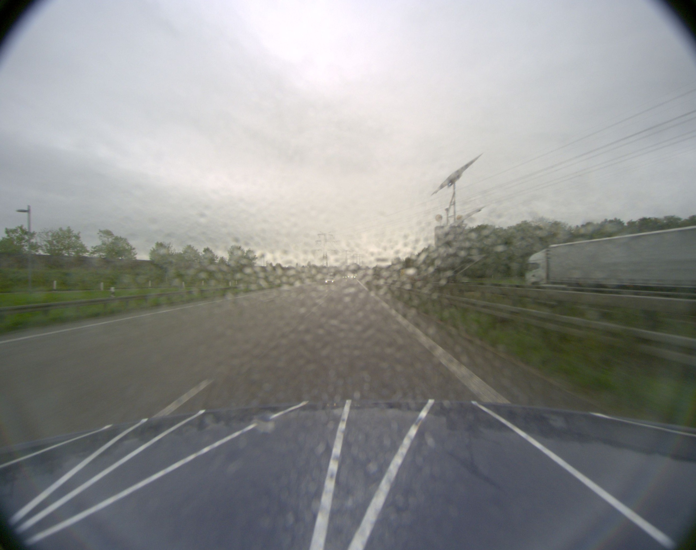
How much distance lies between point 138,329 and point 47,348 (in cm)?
225

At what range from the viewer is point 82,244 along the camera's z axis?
5295cm

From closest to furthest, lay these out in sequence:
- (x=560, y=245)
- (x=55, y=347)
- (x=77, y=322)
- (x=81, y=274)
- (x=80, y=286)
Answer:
(x=55, y=347) < (x=77, y=322) < (x=80, y=286) < (x=81, y=274) < (x=560, y=245)

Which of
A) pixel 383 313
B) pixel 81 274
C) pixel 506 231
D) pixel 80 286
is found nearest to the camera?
pixel 383 313

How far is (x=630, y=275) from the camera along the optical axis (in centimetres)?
1415

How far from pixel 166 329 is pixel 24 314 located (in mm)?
6976

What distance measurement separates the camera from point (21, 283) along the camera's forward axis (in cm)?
2589

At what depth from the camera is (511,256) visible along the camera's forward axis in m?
60.5

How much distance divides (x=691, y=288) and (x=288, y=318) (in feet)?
61.7

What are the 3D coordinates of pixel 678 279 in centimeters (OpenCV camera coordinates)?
(1617, 8, 1199)

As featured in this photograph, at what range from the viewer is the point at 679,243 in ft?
39.9

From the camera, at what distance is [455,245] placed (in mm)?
11521

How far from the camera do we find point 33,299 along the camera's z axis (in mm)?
14998

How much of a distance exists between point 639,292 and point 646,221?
40.0 metres

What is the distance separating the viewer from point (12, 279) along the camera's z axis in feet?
83.8

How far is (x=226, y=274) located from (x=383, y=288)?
49860 millimetres

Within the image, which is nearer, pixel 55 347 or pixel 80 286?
pixel 55 347

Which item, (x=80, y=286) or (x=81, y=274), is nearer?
(x=80, y=286)

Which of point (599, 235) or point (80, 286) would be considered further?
point (599, 235)

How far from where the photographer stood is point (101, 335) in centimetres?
797

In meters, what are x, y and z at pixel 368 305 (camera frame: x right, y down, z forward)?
(1.07, 1.53, 13.57)

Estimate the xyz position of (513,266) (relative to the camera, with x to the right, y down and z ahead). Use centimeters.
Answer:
(4066, -286, 6053)

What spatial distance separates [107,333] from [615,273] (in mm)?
25417
